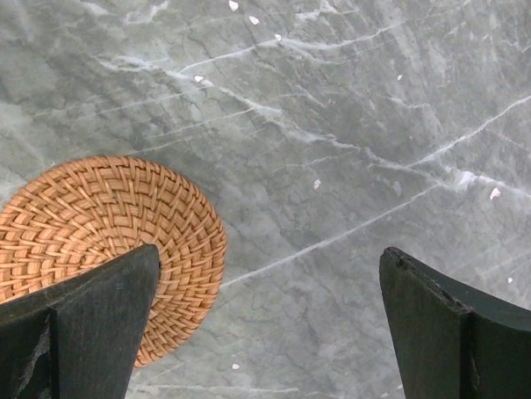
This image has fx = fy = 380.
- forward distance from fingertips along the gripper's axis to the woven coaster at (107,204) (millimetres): 21
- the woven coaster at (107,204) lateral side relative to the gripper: left
